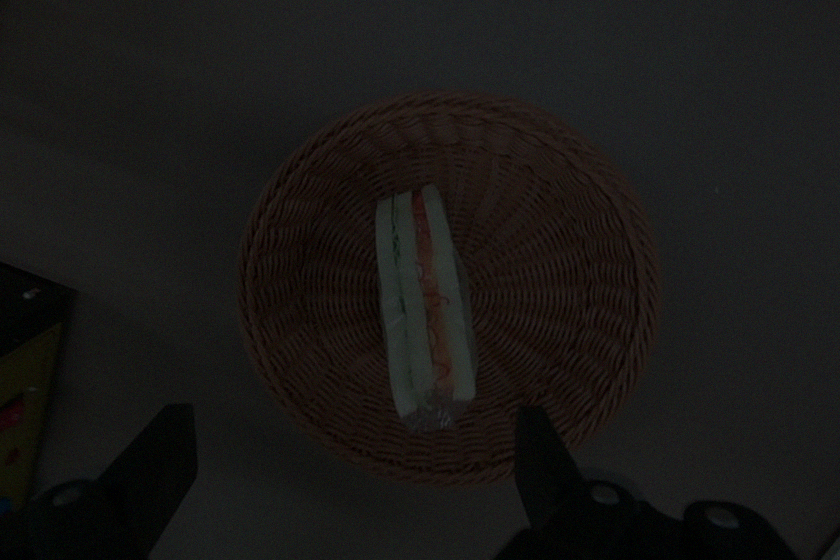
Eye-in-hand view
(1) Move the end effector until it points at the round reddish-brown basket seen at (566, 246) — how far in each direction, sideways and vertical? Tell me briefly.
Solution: Just 5.4 inches right and 0.2 inches up.
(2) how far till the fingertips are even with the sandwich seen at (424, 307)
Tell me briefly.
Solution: It's 6.7 inches.
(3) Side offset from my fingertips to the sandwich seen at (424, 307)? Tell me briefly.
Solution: Estimate: 1.1 inches right.
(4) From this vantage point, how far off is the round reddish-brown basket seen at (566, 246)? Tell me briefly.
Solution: Somewhere near 15.9 inches.
